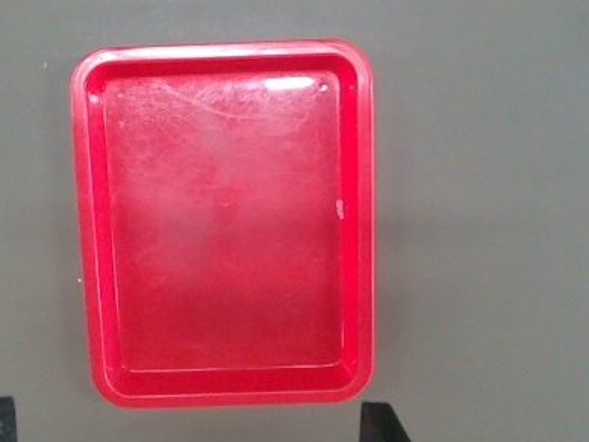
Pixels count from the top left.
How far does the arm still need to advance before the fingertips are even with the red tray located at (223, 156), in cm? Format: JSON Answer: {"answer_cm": 39.6}
